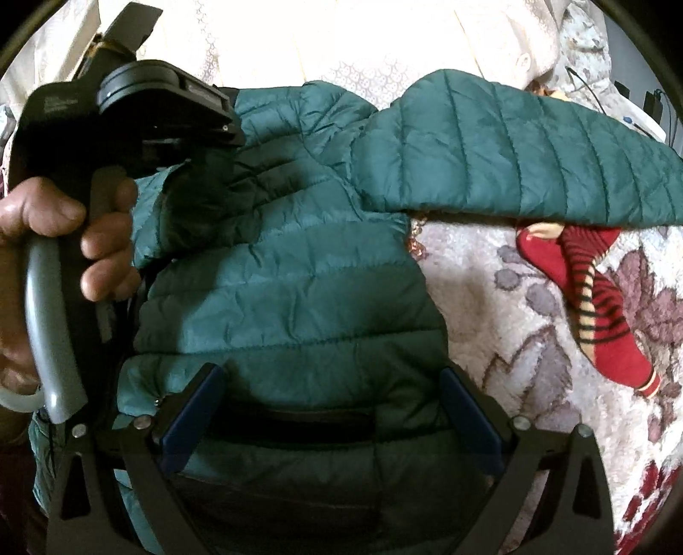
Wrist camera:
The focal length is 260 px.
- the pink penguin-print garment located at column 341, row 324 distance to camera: Not found
- depth separation point column 355, row 458 to point column 232, row 218: 13.5 centimetres
- depth reading for point column 313, row 462: 8.2 centimetres
